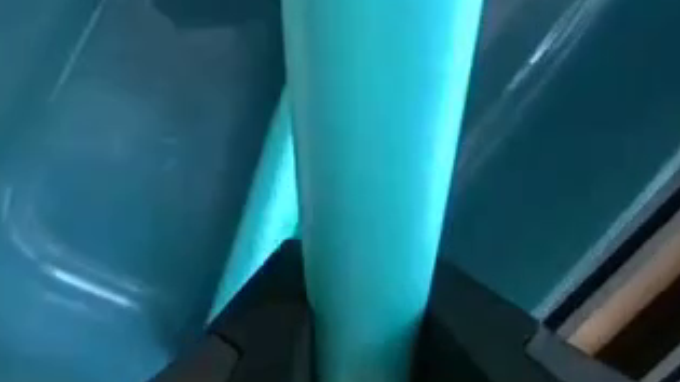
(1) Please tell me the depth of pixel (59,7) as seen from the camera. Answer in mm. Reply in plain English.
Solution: Pixel (59,7) appears at a camera distance of 163 millimeters.
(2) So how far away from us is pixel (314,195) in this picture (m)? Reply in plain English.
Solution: Measured from the camera, pixel (314,195) is 0.074 meters away.
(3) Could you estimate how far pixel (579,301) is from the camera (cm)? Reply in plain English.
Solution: The camera is separated from pixel (579,301) by 23.2 centimeters.
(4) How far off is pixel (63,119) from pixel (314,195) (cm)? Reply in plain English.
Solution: A straight line from pixel (314,195) to pixel (63,119) would be 13.5 centimeters long.
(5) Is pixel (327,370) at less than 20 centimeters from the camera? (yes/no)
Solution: yes
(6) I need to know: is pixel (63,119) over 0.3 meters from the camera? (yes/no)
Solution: no
